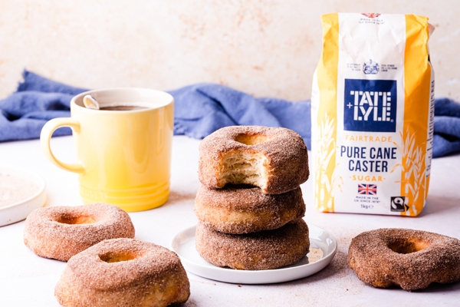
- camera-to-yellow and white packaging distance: 33.9 inches
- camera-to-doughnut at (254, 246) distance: 28.9 inches
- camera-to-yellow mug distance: 33.8 inches
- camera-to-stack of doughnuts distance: 28.5 inches
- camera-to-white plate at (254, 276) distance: 28.5 inches
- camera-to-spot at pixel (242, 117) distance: 45.8 inches
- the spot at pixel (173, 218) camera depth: 34.3 inches
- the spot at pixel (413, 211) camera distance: 34.5 inches
